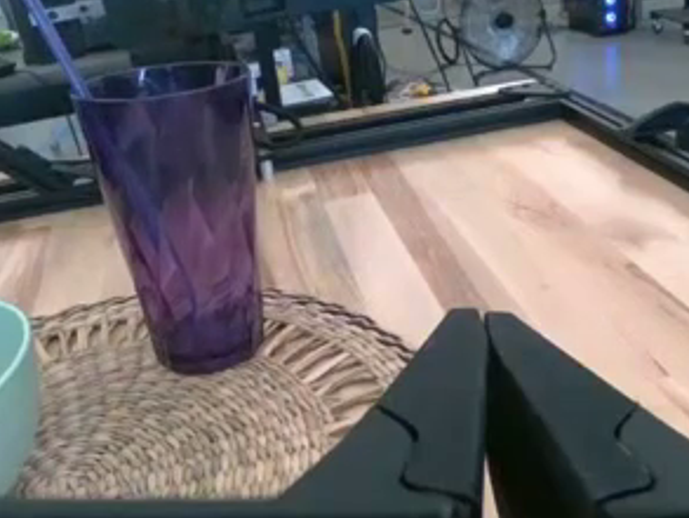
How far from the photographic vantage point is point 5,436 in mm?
298

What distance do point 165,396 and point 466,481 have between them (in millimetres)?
372

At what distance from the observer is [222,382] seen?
1.366ft

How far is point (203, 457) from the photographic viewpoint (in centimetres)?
36.1

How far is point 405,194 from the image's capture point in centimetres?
64.0

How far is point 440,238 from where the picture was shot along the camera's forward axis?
54.6 cm

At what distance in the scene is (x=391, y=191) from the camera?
25.60 inches

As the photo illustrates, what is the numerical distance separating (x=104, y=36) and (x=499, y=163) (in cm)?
34.2

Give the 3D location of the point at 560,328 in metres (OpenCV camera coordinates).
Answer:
(0.120, 0.038, 0.414)

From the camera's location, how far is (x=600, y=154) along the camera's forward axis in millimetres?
657

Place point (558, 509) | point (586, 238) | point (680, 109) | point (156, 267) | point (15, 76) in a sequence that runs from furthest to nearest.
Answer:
point (15, 76)
point (680, 109)
point (586, 238)
point (156, 267)
point (558, 509)

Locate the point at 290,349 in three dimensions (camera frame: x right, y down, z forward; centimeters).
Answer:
(-2.9, 5.0, 43.4)

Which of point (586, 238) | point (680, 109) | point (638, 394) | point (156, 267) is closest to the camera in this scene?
point (638, 394)

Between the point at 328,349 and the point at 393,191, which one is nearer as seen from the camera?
the point at 328,349

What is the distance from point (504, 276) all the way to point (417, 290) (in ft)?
0.185

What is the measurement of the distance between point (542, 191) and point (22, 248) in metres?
0.431

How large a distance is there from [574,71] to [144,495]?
4335 millimetres

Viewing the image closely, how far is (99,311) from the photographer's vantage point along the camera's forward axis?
1.700 ft

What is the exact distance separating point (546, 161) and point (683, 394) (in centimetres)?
34.8

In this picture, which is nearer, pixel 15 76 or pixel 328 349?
pixel 328 349

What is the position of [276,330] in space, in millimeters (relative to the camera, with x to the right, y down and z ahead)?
(-39, 41, 456)

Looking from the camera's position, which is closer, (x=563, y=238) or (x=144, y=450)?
(x=144, y=450)

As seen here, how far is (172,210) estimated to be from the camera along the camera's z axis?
385mm
